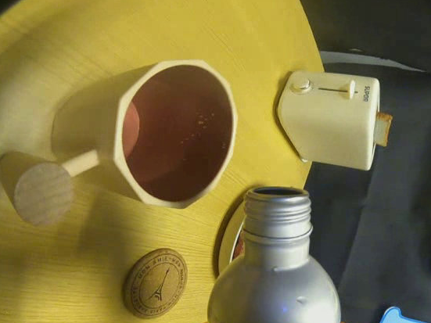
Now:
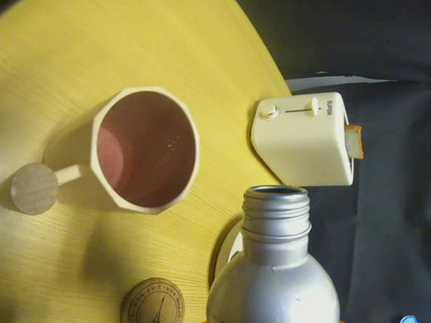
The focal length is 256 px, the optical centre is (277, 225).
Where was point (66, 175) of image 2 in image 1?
[81, 165]
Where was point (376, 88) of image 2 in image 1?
[409, 76]
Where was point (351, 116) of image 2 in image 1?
[382, 103]
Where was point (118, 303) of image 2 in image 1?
[122, 275]
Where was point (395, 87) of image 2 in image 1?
[429, 79]
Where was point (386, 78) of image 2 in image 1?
[423, 68]
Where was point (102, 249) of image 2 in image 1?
[110, 220]
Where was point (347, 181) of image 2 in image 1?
[366, 165]
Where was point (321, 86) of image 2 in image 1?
[354, 63]
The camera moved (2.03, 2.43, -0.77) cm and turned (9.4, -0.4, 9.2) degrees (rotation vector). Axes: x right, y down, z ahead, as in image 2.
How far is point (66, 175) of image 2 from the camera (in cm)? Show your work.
Same point in image 1: (81, 165)
Lens distortion: too large to triangulate
Depth: about 9.1 cm
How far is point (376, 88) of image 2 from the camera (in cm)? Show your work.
Same point in image 1: (409, 76)
Lens distortion: too large to triangulate
Depth: about 84.9 cm
